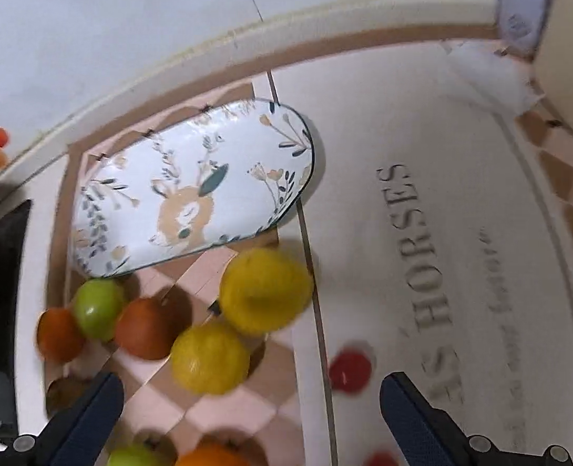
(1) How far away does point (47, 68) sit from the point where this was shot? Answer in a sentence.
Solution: The range from the camera to point (47, 68) is 29.8 centimetres.
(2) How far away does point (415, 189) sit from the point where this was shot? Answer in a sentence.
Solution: The range from the camera to point (415, 189) is 26.1 centimetres.
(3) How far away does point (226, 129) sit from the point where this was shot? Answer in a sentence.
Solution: The range from the camera to point (226, 129) is 32.1 centimetres.
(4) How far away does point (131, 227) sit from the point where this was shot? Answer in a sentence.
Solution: The range from the camera to point (131, 227) is 31.4 centimetres.
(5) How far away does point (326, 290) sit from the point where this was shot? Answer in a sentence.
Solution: The range from the camera to point (326, 290) is 24.8 centimetres.
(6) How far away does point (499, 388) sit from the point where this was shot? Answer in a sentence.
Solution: The range from the camera to point (499, 388) is 18.5 centimetres.
